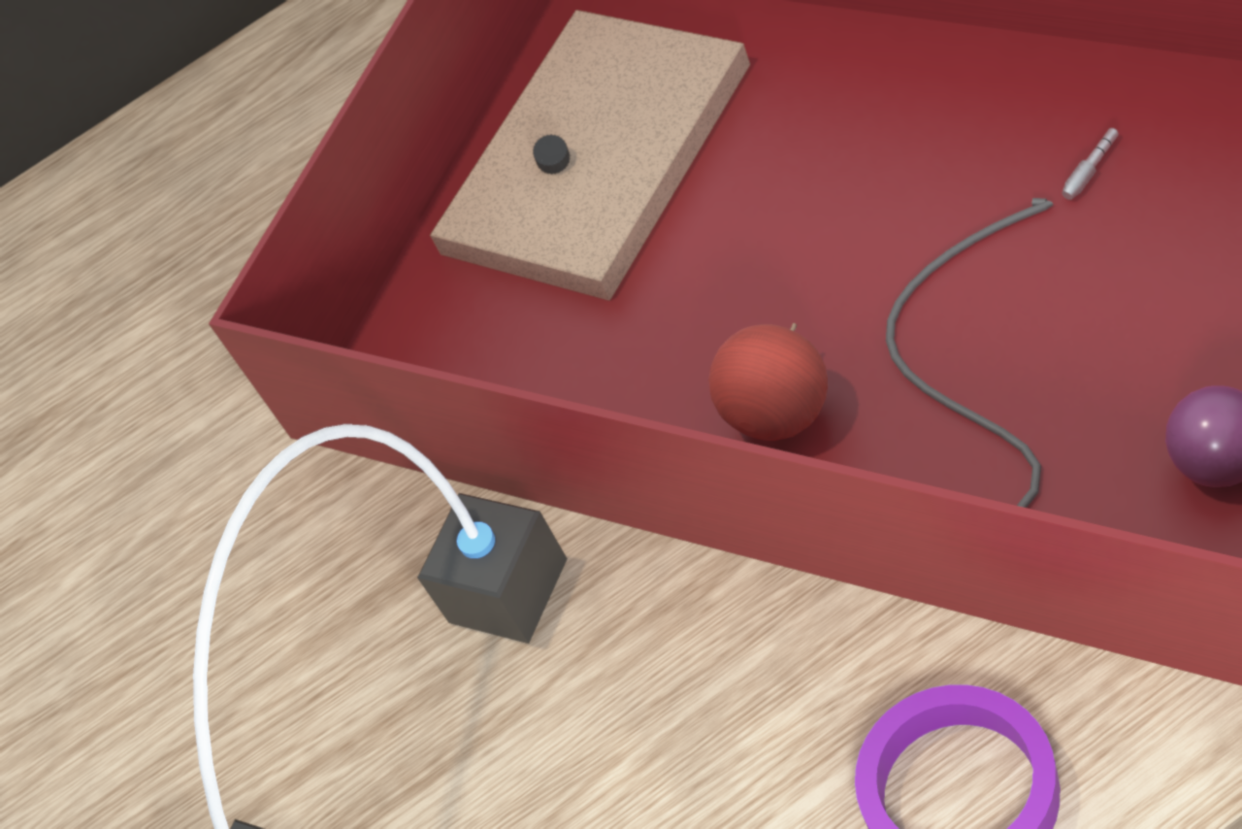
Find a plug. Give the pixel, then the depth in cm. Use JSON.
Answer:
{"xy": [1088, 167], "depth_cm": 122.4}

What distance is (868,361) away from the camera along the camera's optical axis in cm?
120.1

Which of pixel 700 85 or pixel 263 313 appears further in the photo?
pixel 700 85

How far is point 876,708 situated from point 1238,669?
7.12 inches

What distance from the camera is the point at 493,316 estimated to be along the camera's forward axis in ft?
4.249

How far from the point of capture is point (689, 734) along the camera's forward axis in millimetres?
1102

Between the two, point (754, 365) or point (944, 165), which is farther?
point (944, 165)

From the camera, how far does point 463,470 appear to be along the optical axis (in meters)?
1.217

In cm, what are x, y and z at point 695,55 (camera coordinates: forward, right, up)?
(134.4, 4.7, 22.9)

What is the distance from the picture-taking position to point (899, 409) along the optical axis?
3.861ft

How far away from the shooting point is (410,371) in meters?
1.133

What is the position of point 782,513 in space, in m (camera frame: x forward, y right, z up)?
(1.089, 0.084, -0.051)

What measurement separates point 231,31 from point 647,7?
1.029 feet

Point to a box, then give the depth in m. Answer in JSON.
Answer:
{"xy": [615, 142], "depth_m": 1.320}

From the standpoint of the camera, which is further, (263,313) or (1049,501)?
(263,313)

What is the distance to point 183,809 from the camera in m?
1.160

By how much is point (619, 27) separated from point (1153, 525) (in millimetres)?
504

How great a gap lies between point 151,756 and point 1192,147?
2.270 ft

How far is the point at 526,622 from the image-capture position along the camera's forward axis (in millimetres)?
1150
